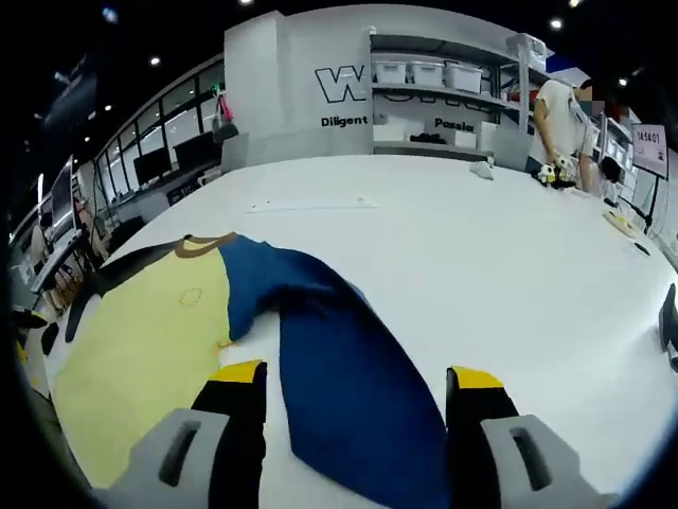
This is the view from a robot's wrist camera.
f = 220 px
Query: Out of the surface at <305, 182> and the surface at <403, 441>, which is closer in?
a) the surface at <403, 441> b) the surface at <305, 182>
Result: a)
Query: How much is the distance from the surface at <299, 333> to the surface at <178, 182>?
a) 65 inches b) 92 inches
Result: b)
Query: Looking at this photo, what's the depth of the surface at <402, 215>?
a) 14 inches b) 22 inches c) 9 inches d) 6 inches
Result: a)
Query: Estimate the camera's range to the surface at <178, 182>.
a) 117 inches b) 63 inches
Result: b)
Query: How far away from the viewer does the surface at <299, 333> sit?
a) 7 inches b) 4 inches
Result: a)
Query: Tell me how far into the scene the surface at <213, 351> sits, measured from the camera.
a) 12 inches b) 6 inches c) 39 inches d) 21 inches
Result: b)
